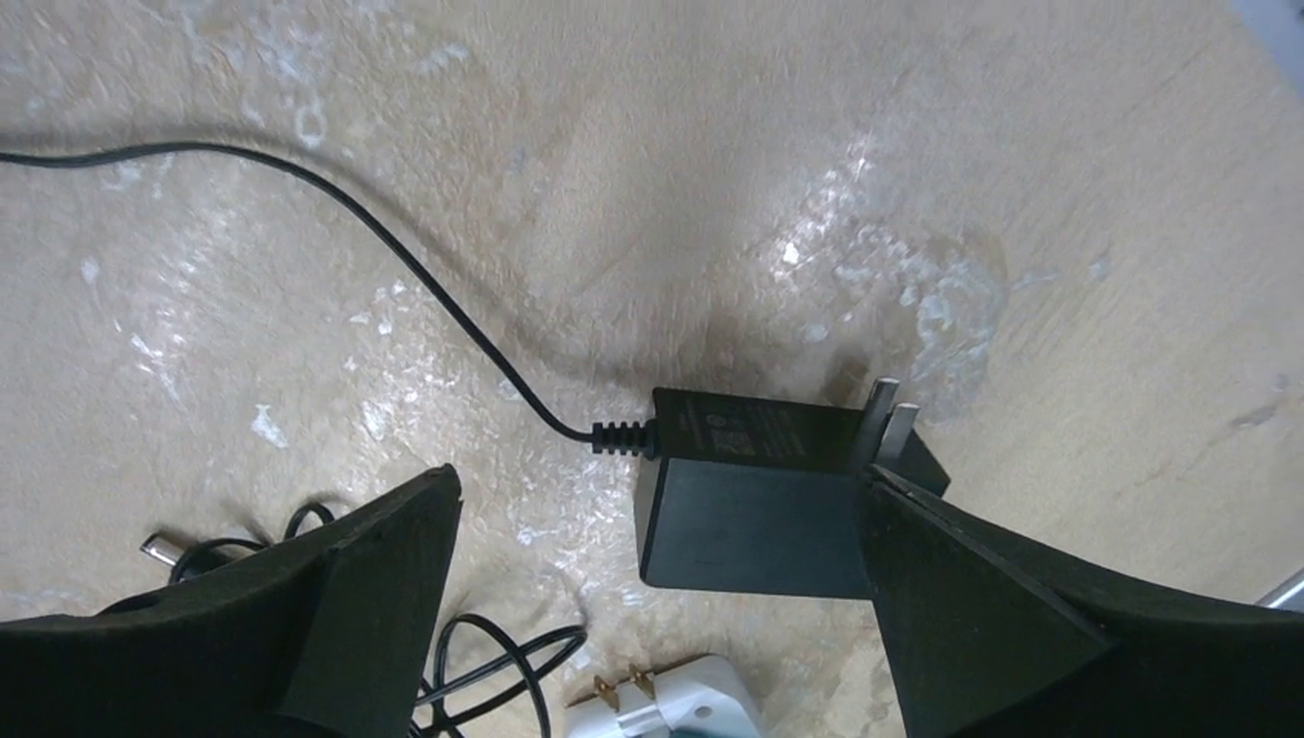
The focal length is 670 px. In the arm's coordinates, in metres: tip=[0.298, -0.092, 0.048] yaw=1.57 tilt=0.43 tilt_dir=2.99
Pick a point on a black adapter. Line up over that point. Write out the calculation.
Black adapter: pixel (749, 485)
Where the gripper would land: (653, 480)
Error right in the picture: about 0.022 m
Error up in the picture: about -0.001 m
Picture right, in the arm's axes = (cos(yaw), sin(yaw)) = (cos(1.57), sin(1.57)) = (0.001, 1.000)
Picture up, in the arm's axes = (-sin(yaw), cos(yaw)) = (-1.000, 0.001)
Move = error right * picture right + error up * picture up = 0.022 * (0.001, 1.000) + (-0.001) * (-1.000, 0.001) = (0.001, 0.022) m
Target = tip + move = (0.298, -0.092) + (0.001, 0.022) = (0.299, -0.070) m
Length of the move = sqrt(0.001^2 + 0.022^2) = 0.022 m
Lined up before moving (within 0.02 m)? 0.022 >= 0.02, so no
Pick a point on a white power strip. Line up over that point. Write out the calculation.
White power strip: pixel (691, 700)
Where the gripper would land: (653, 480)
Error right in the picture: about 0.013 m
Error up in the picture: about -0.098 m
Picture right, in the arm's axes = (cos(yaw), sin(yaw)) = (cos(1.57), sin(1.57)) = (0.001, 1.000)
Picture up, in the arm's axes = (-sin(yaw), cos(yaw)) = (-1.000, 0.001)
Move = error right * picture right + error up * picture up = 0.013 * (0.001, 1.000) + (-0.098) * (-1.000, 0.001) = (0.098, 0.013) m
Target = tip + move = (0.298, -0.092) + (0.098, 0.013) = (0.396, -0.079) m
Length of the move = sqrt(0.098^2 + 0.013^2) = 0.099 m
Lined up before moving (within 0.02 m)? 0.099 >= 0.02, so no
